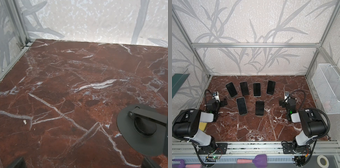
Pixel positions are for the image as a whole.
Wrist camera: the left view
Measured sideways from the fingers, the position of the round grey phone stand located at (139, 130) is 8.9 cm right.
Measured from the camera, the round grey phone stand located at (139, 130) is 18.5 cm away.
